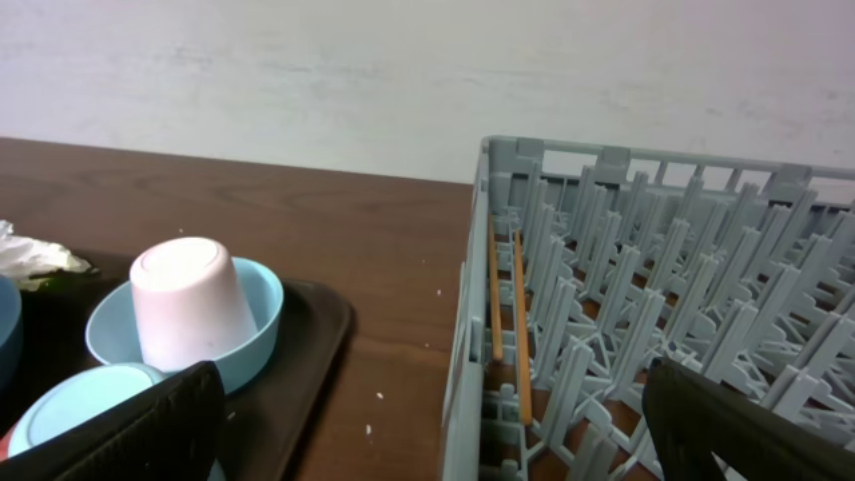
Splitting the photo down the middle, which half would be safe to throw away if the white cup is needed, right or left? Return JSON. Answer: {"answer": "right"}
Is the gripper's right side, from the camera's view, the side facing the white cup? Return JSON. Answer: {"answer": "no"}
